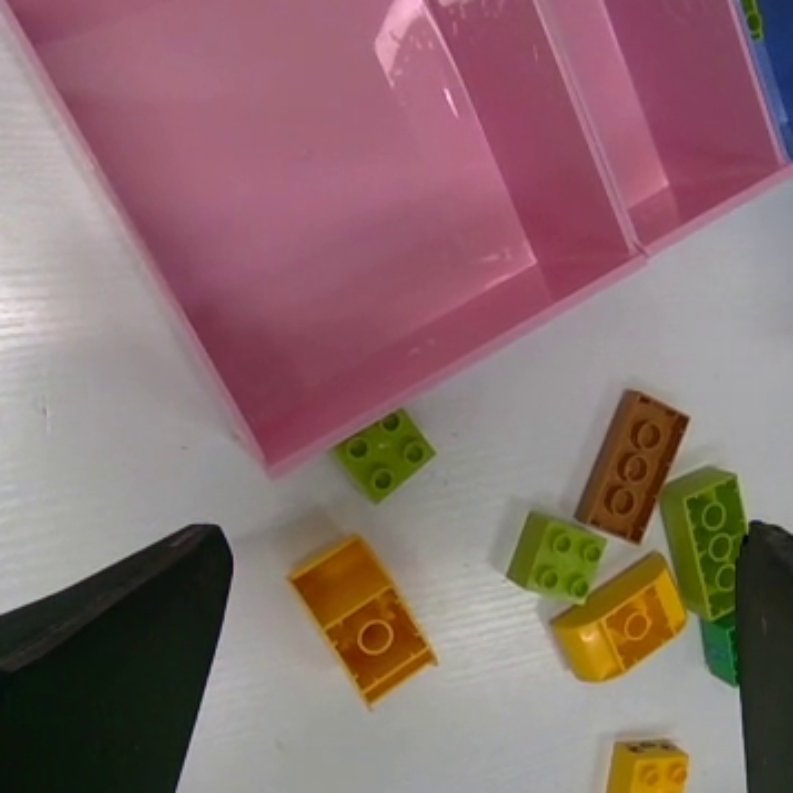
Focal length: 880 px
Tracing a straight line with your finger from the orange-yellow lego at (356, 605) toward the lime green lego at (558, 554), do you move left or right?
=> Right.
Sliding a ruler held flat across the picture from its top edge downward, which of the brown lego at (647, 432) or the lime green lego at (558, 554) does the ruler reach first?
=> The brown lego.
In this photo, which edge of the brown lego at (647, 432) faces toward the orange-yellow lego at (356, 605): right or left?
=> Left.
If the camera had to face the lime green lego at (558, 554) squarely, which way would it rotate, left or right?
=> Right.
